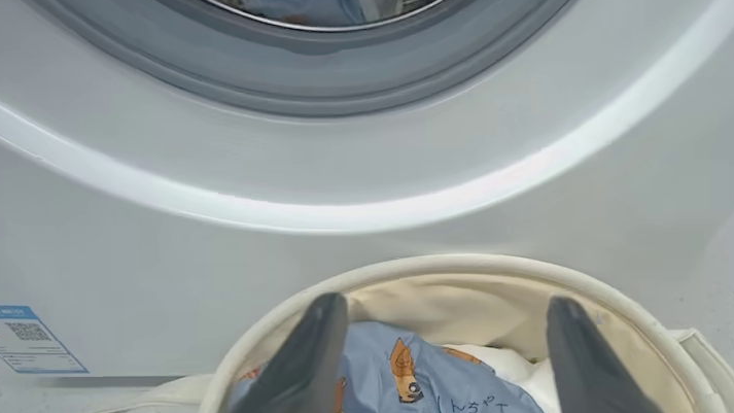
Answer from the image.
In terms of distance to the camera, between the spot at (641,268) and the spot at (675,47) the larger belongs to the spot at (641,268).
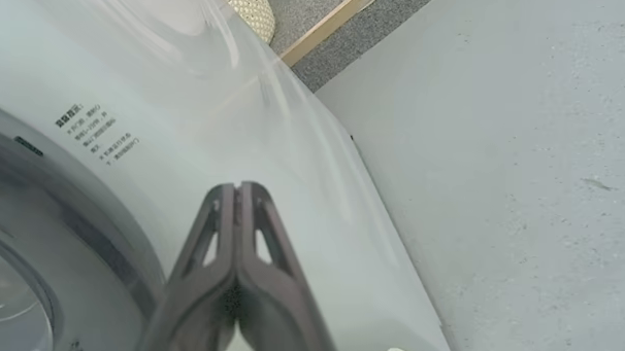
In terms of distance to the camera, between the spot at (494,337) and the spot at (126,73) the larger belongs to the spot at (494,337).
